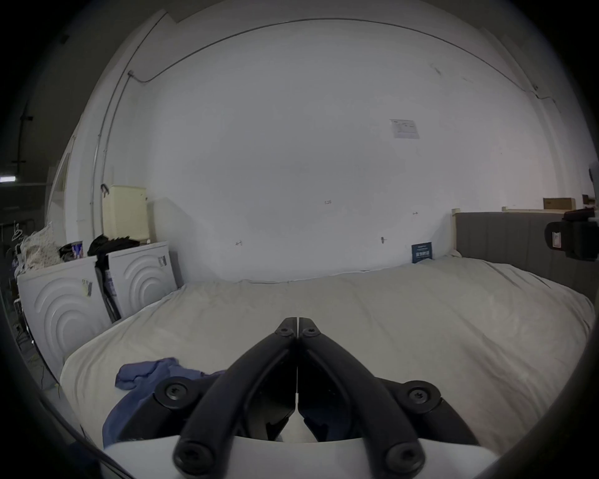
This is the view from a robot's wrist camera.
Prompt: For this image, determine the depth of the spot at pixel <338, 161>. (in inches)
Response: 42.9

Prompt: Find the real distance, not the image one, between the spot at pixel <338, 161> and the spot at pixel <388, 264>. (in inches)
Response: 30.7

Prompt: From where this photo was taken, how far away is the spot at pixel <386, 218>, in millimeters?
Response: 1095

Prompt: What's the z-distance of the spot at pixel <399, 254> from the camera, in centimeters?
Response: 110.7

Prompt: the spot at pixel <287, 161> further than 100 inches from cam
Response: no

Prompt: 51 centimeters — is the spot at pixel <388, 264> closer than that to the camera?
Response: no

